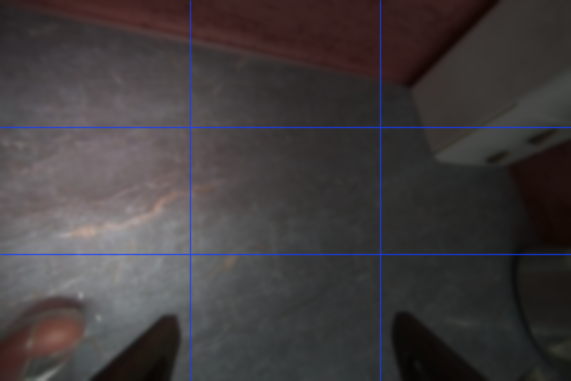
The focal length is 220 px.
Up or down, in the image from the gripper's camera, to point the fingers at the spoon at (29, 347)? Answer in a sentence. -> It's down.
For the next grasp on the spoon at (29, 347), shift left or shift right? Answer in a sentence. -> That's left.
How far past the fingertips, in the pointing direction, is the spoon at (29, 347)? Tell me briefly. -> Still 2.2 in.
